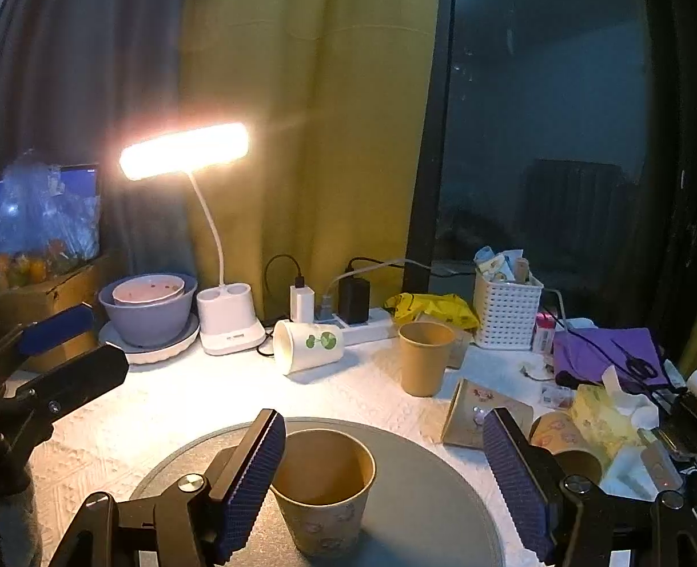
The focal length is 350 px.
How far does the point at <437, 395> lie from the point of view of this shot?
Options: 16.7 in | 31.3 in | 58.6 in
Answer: 16.7 in
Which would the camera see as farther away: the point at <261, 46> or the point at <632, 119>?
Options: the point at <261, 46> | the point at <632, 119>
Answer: the point at <632, 119>
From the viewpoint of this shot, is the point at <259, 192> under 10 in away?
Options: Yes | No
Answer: No
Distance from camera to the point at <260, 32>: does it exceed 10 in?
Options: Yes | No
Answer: Yes
